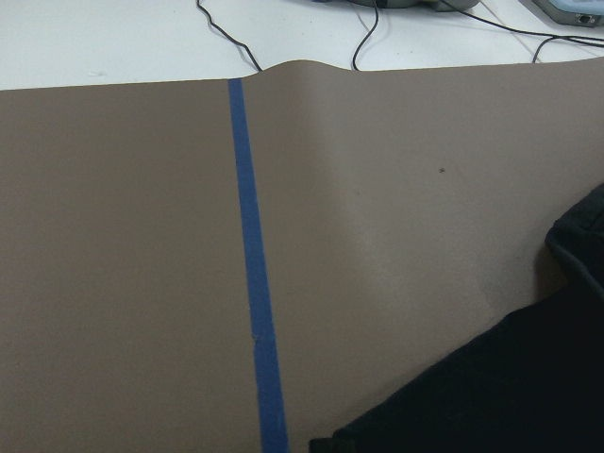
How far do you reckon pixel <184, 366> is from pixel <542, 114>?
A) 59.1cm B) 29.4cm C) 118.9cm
B

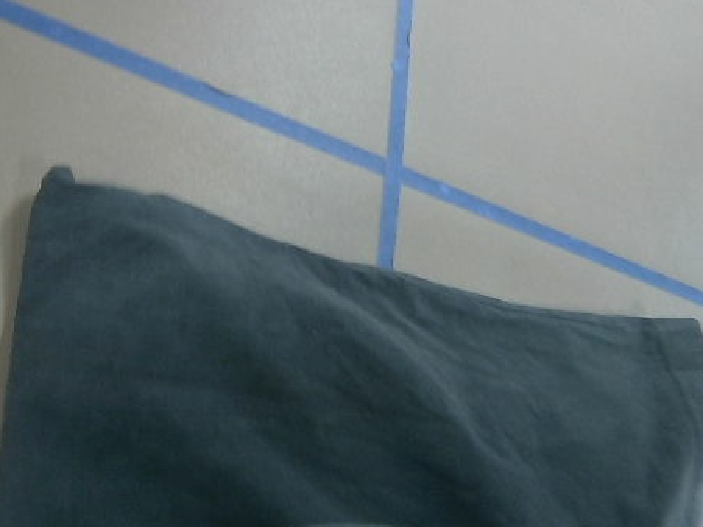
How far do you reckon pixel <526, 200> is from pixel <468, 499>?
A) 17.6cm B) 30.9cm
A

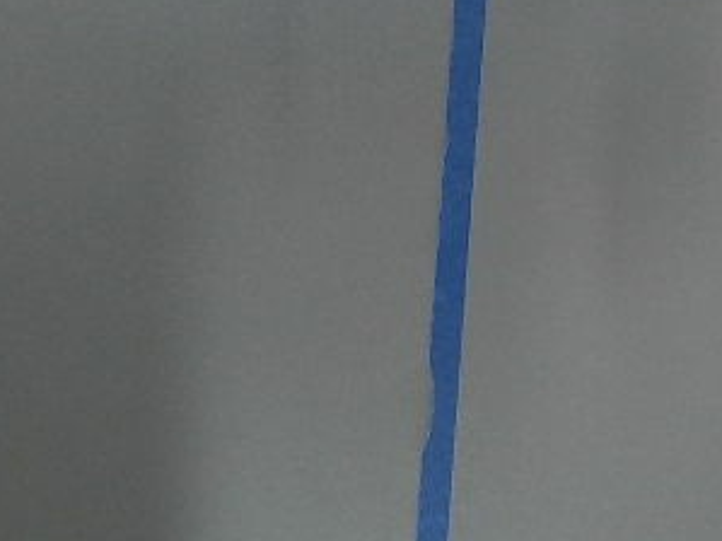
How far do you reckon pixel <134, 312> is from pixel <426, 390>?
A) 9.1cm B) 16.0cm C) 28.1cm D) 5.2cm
A

